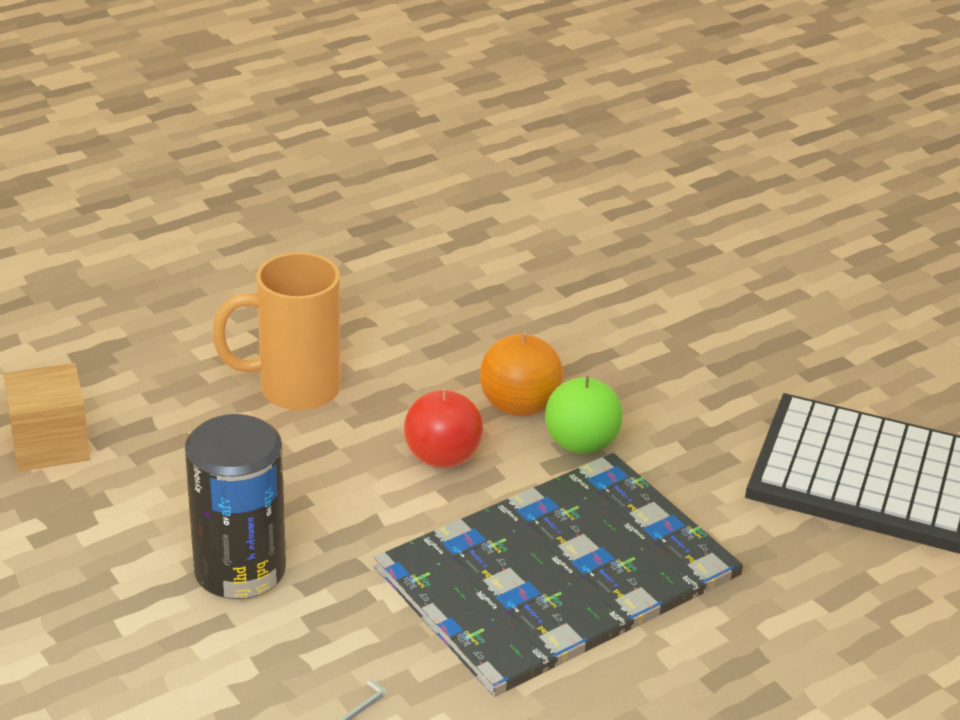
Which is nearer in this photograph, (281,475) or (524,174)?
(281,475)

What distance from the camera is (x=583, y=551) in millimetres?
1327

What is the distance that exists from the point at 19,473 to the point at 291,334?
0.234 meters

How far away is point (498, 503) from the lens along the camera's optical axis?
4.484 ft

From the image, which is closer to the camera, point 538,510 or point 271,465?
point 271,465

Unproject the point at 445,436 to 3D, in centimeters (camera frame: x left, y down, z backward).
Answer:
(2.6, 5.8, -137.7)

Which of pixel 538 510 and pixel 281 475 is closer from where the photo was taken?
pixel 281 475

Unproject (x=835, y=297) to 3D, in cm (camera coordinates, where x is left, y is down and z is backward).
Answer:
(-31.9, -5.6, -162.8)

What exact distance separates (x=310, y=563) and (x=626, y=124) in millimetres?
729

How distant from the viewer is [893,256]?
1.687m

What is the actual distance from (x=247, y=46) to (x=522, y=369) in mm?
710

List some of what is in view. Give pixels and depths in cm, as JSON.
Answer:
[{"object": "mug", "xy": [291, 330], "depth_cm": 141.9}, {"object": "can", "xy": [236, 505], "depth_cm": 123.0}]

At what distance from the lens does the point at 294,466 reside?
1408 millimetres

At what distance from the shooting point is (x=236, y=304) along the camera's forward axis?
1425mm

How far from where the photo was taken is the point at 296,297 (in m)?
1.401

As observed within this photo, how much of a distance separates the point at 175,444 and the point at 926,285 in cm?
69.7

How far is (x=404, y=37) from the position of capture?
2.010 metres

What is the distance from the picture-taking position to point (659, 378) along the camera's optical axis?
1519 millimetres
